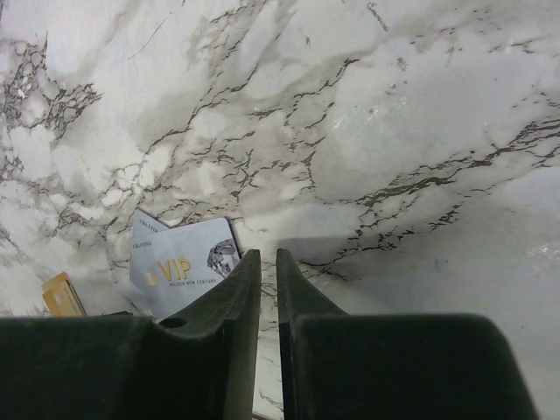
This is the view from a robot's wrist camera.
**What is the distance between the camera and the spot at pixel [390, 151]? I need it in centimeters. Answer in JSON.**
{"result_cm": 12.2}

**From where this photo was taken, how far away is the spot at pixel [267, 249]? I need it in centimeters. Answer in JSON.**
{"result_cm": 16.2}

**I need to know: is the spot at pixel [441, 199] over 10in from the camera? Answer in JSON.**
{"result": false}

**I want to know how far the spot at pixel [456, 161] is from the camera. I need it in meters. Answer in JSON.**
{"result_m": 0.112}

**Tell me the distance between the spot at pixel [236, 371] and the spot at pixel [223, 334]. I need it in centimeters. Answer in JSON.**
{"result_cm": 1.5}

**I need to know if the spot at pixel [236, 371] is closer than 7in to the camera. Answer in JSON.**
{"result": true}

